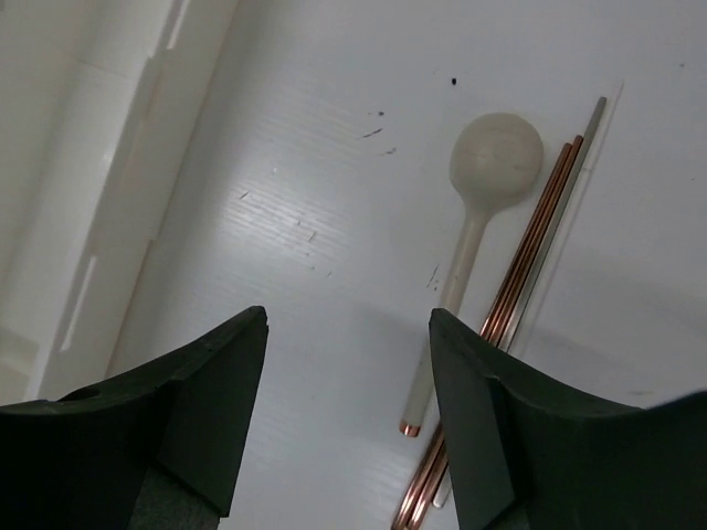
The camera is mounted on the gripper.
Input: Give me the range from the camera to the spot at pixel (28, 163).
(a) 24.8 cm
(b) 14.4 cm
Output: a
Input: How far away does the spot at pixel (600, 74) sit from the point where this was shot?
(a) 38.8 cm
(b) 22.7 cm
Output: b
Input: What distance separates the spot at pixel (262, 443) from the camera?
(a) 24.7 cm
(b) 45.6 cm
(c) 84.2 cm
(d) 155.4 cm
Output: a
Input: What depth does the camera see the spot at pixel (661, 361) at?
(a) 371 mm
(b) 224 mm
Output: b
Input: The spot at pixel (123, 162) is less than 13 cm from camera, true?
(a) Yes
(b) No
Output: b
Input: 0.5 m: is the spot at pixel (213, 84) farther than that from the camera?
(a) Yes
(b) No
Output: b
